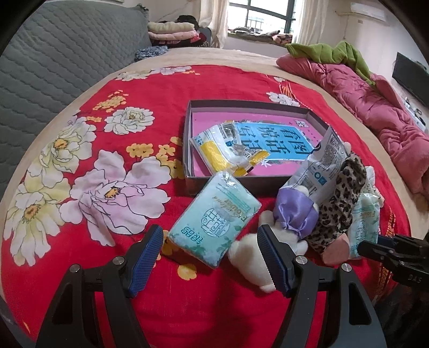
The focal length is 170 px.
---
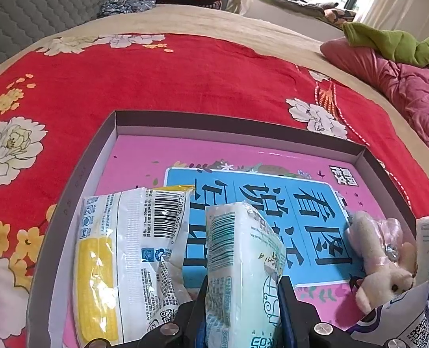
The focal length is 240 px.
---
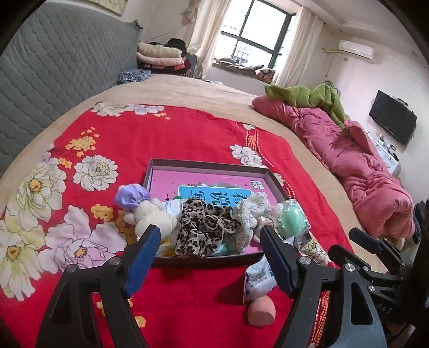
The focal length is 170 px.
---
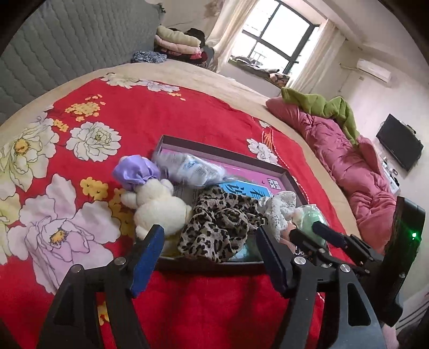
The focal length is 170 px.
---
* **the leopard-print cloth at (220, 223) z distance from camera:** 15.4 cm
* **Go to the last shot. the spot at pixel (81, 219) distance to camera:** 15.2 cm
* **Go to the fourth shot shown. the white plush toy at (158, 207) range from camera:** 15.0 cm
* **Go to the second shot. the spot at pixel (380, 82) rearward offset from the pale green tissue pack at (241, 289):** 65.8 cm
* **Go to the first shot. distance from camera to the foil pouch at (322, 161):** 15.3 cm
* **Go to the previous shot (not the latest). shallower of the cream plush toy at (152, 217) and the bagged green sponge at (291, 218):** the cream plush toy
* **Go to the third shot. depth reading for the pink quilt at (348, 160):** 61.0 cm
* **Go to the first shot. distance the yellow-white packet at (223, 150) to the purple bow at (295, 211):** 12.7 cm
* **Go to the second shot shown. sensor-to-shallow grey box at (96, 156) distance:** 19.3 cm
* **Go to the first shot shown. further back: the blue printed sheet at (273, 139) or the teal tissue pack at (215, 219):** the blue printed sheet
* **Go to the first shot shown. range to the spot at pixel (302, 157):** 24.9 cm
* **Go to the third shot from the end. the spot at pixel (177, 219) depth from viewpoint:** 14.3 cm
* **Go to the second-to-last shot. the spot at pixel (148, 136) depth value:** 43.4 cm
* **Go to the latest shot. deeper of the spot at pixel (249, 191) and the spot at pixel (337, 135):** the spot at pixel (337, 135)
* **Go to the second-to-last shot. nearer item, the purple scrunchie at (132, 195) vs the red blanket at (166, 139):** the purple scrunchie
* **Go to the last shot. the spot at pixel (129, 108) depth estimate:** 33.4 cm
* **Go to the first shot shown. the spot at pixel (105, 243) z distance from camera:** 13.9 cm
